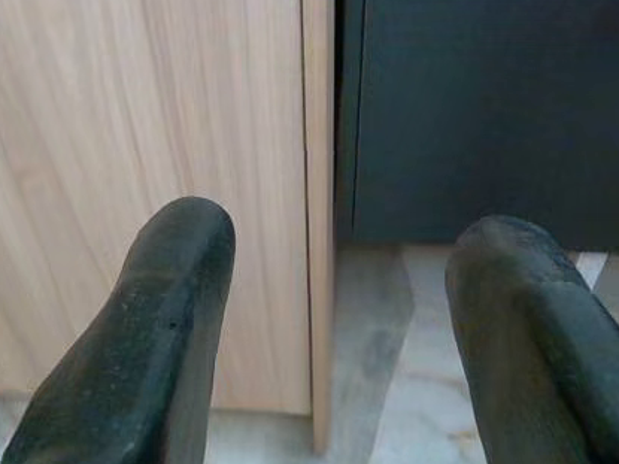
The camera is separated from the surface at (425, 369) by 90.7 centimeters.
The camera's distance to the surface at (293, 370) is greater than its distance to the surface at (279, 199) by 17.1 centimeters.
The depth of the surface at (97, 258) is 58.2 centimeters.
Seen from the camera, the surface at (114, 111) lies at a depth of 46.5 centimeters.
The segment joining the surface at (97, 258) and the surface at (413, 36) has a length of 37.3 centimeters.
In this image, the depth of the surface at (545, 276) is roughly 7.8 centimeters.
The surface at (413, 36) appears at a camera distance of 58.4 centimeters.
